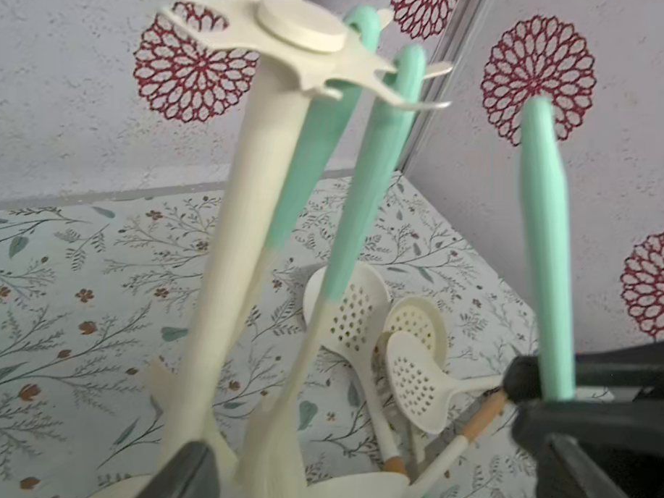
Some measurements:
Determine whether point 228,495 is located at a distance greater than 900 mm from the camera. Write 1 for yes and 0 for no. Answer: 0
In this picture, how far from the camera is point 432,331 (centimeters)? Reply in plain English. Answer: In this image, the depth of point 432,331 is roughly 62.7 cm.
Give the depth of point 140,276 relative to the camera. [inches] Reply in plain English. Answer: The camera sees point 140,276 at a depth of 23.1 in.
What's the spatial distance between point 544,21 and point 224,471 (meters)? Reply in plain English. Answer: The segment joining point 544,21 and point 224,471 has a length of 0.748 m.
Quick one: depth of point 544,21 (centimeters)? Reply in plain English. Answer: The camera is separated from point 544,21 by 72.3 cm.
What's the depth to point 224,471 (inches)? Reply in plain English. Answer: Measured from the camera, point 224,471 is 11.6 in away.
